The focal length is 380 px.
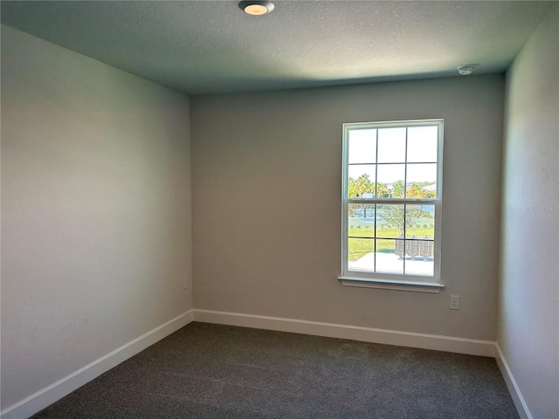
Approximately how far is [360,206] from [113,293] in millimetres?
2268

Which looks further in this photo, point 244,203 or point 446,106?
point 244,203

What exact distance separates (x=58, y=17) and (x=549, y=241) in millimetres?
2871

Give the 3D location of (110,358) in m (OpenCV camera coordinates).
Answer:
(-1.33, 1.17, 2.99)

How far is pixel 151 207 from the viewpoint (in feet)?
11.4

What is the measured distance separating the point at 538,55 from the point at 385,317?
236 cm

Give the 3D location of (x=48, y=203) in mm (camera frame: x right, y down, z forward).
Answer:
(-1507, -37, 2477)

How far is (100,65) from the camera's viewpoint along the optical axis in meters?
2.86

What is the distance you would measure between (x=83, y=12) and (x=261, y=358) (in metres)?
2.73

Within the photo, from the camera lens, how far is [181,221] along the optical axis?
389cm

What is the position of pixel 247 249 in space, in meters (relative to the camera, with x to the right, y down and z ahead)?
(-0.33, 0.41, 3.89)

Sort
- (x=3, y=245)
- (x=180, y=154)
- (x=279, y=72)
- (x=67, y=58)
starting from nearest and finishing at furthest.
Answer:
(x=3, y=245) → (x=67, y=58) → (x=279, y=72) → (x=180, y=154)

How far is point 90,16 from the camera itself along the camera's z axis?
209 cm

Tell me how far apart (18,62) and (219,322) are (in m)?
2.85

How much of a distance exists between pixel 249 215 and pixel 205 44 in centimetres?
180

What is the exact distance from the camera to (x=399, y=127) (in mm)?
3453

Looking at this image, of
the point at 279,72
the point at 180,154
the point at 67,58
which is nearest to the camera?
the point at 67,58

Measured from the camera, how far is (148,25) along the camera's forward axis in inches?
86.7

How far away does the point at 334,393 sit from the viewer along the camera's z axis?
104 inches

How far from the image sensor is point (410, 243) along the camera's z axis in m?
3.46

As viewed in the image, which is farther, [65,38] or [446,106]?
[446,106]

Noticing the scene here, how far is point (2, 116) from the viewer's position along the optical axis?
2201 mm

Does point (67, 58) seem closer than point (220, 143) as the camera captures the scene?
Yes
